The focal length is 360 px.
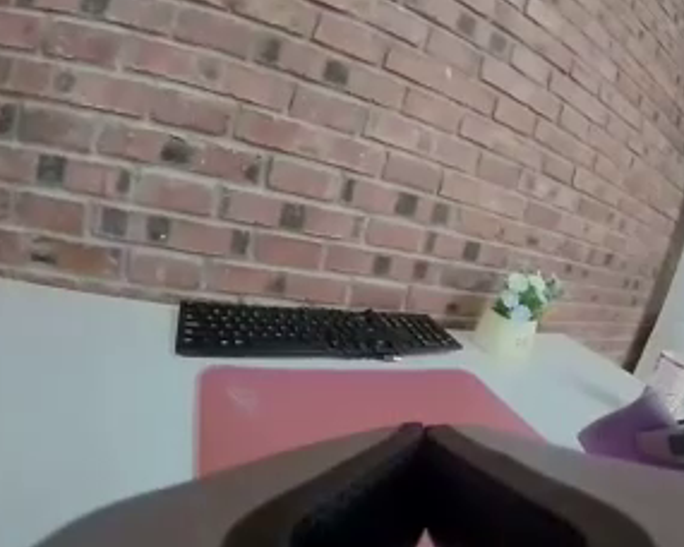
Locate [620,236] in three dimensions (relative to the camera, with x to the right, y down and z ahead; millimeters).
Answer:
(828, -107, 878)

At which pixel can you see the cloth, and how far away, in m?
(632, 425), 0.289 m

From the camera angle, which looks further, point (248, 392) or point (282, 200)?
point (282, 200)

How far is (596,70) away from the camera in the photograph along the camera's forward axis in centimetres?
65.4

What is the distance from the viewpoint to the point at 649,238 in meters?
0.945

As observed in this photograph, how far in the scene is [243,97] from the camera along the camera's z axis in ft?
1.627

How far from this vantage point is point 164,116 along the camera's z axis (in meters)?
0.475

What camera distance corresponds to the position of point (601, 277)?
0.907m

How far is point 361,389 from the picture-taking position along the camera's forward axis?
1.491 feet

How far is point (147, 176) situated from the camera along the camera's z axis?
1.629 feet

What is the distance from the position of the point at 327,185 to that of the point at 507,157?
0.380m

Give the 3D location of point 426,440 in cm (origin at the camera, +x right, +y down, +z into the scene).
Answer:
(2.3, 4.9, 9.8)

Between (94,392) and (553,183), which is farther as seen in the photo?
(553,183)

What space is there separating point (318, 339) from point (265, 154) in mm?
283

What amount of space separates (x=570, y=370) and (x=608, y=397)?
0.104 m

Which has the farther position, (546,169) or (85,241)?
(546,169)

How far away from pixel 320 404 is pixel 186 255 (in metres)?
0.307

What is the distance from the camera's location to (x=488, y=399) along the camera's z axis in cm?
48.2
